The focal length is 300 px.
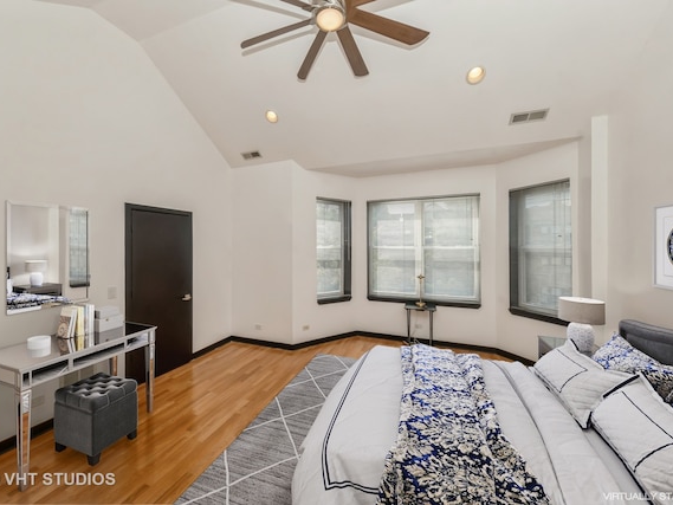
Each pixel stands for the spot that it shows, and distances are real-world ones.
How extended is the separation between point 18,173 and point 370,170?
3795 mm

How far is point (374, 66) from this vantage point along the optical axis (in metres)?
2.98

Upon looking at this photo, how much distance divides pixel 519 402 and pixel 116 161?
12.9ft

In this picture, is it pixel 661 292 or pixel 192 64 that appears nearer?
pixel 661 292

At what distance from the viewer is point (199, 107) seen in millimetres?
3760

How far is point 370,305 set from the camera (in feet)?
16.1

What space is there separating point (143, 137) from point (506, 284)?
4766mm

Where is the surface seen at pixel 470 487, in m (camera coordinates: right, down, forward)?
(0.51, 0.91, 1.19)

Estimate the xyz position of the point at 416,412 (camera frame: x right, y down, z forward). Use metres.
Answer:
(0.41, 0.82, 1.57)

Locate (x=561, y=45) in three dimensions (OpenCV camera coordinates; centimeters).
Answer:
(187, -173, 260)

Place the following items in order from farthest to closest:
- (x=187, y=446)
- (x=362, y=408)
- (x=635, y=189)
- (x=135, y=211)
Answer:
(x=135, y=211) → (x=635, y=189) → (x=187, y=446) → (x=362, y=408)

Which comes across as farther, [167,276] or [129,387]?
[167,276]

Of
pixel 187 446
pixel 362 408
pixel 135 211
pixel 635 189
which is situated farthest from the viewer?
pixel 135 211

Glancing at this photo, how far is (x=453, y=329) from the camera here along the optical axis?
175 inches

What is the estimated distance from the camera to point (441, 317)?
14.8ft

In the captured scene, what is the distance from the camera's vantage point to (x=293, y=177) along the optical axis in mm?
4248

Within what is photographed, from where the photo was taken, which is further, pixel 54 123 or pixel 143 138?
pixel 143 138

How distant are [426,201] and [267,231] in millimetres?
2428

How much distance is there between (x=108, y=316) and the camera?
250cm

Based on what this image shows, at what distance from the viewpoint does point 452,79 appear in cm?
299

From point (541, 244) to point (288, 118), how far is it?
3.46 meters

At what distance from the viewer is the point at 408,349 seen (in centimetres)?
263

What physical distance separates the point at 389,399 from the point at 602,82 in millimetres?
3290
